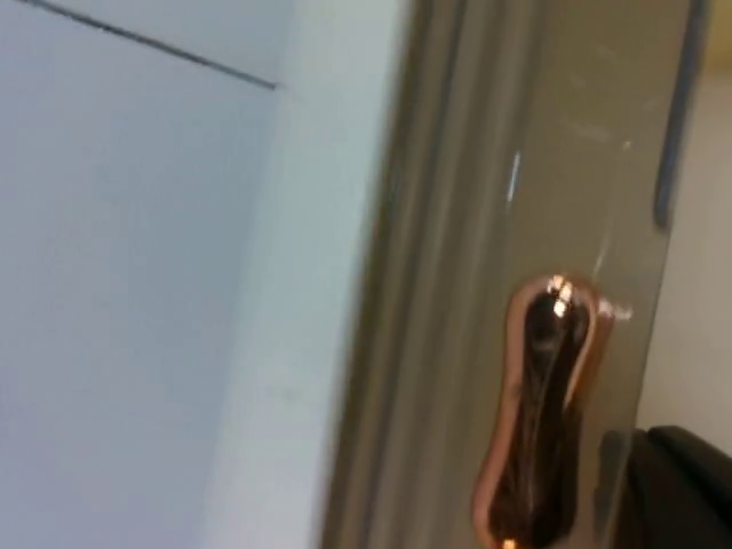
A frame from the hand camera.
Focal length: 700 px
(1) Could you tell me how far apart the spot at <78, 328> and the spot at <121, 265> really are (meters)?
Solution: roughly 0.035 m
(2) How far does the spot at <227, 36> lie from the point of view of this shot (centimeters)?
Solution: It's about 33.3 cm away.
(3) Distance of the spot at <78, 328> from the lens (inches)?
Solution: The camera is 13.1 in from the spot at <78, 328>.
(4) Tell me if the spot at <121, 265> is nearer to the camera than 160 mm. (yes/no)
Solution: no
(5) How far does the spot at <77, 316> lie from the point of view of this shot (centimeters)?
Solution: Around 33.1 cm.
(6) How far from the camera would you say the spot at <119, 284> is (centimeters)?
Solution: Estimated at 33.9 cm.
